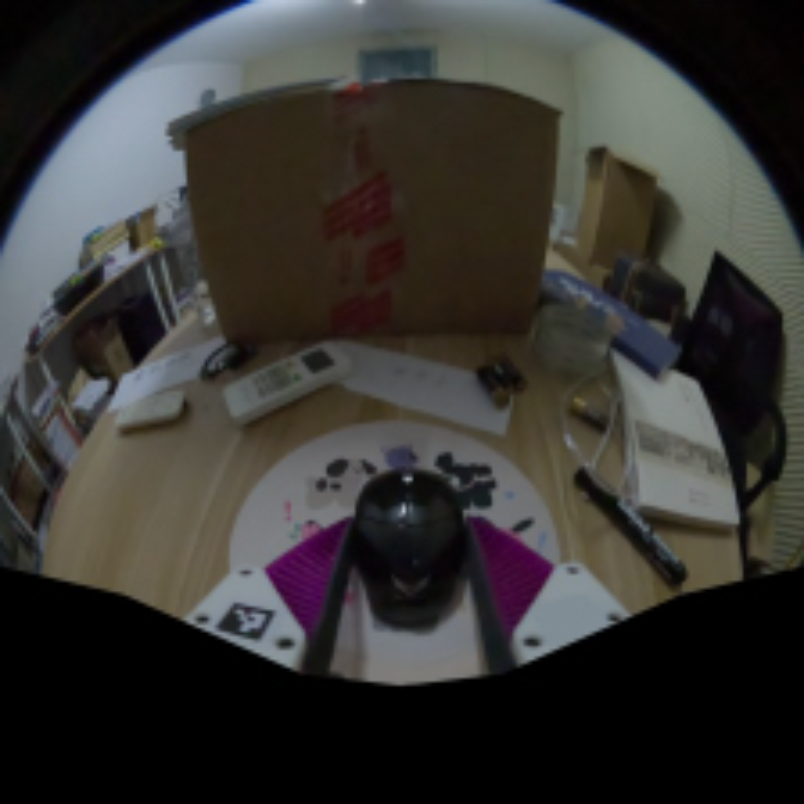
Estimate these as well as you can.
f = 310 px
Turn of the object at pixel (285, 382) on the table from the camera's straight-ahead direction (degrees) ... 53
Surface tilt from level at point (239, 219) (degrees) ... 89
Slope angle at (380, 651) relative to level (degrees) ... 12
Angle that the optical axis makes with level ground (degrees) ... 43
